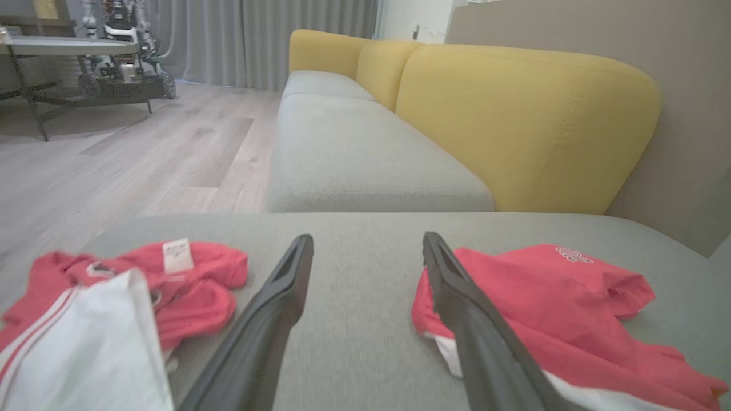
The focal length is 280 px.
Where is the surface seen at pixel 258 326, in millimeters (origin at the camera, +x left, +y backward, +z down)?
(24, -67, 31)

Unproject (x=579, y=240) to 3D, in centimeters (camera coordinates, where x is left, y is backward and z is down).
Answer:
(-36.2, -45.1, 7.3)

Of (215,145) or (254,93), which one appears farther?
(254,93)

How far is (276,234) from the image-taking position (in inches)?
14.86

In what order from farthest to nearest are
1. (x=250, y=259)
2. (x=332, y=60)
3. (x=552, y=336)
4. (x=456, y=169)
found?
(x=332, y=60), (x=456, y=169), (x=250, y=259), (x=552, y=336)

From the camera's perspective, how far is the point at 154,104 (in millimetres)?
2204

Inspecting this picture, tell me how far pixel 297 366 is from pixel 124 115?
7.747 ft

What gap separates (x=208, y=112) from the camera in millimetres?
2123

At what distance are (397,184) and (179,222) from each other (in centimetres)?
43.0

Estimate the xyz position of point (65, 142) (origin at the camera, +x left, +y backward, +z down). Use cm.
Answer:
(154.0, -139.5, -28.3)

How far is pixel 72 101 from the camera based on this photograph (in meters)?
1.776

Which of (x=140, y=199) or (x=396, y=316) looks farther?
(x=140, y=199)

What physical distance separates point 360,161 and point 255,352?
25.12 inches

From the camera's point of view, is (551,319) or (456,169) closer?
(551,319)

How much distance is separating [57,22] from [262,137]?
5.637 feet

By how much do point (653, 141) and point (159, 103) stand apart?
9.467ft

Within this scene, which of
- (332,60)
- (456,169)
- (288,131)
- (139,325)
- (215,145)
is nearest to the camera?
(139,325)

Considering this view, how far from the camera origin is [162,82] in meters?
2.232

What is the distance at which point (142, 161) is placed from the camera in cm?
130.7

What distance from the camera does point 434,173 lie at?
2.313 ft

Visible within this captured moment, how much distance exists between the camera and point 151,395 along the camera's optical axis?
18.0 cm

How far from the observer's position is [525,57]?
73.0 centimetres

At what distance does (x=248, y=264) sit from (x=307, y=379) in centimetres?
15.0
